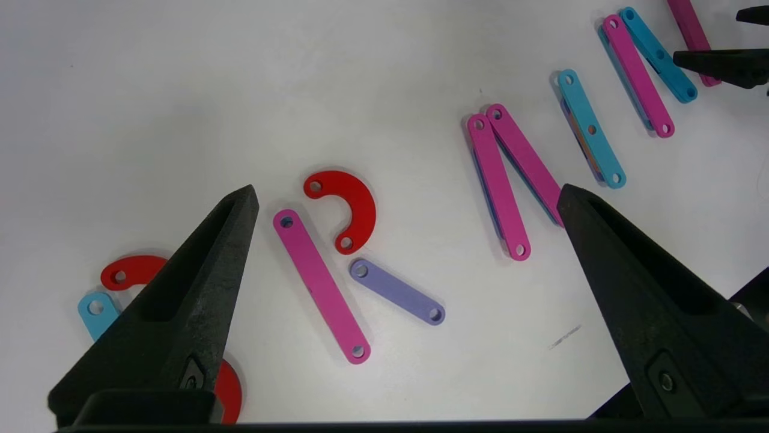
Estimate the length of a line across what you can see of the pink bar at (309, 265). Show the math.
True size ≈ 13.0 cm
Opposite edges: (280, 211), (362, 361)
Apparent size = √((362 - 280)² + (361 - 211)²) = 171 px
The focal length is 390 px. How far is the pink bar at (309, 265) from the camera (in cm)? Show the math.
Distance from the camera = focal length · true size / apparent size = 390 · 13.0 / 171 = 29.6 cm
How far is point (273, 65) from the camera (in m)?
0.306
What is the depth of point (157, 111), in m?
0.286
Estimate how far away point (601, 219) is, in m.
0.101
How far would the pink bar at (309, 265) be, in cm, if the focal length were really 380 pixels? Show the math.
Distance from the camera = focal length · true size / apparent size = 380 · 13.0 / 171 = 28.9 cm
